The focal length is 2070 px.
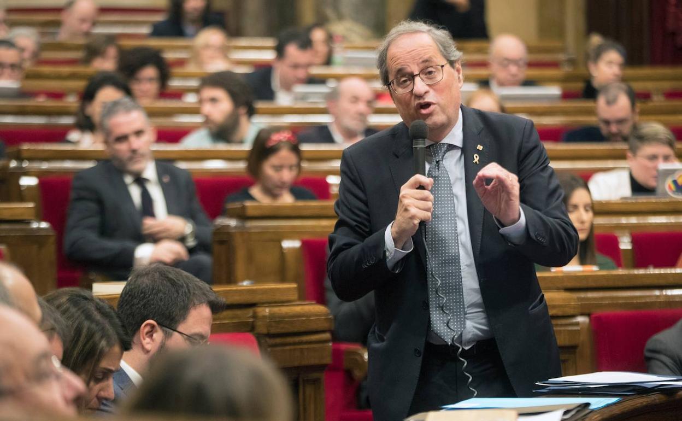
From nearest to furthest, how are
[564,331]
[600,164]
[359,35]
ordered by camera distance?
[564,331] → [600,164] → [359,35]

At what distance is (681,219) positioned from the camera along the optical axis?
7.81 metres

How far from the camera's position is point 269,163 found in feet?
27.5

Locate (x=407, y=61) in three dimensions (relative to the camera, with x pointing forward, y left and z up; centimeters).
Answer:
(438, -14, 32)

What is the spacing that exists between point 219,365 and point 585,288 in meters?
3.94

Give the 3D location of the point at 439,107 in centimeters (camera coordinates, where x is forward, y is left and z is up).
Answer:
(435, -21, 22)

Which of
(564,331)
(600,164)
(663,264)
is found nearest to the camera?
(564,331)

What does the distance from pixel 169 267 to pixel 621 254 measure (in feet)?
11.8

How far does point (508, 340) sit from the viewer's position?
4.20m

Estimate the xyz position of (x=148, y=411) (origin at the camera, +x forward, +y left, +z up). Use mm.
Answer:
(1936, 180, -188)

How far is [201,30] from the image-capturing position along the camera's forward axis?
15.0m

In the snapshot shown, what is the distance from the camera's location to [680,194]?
821cm

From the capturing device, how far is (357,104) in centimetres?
1056

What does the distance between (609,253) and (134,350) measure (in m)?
3.69

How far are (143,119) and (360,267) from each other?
421cm

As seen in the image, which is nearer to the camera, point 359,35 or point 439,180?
point 439,180

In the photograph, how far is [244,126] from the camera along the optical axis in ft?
33.7

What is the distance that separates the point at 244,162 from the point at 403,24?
15.7 feet

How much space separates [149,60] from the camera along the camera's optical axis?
11.7 m

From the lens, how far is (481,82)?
13.5 meters

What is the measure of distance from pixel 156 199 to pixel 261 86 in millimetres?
4751

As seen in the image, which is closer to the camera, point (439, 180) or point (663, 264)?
point (439, 180)

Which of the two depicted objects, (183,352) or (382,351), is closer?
(183,352)
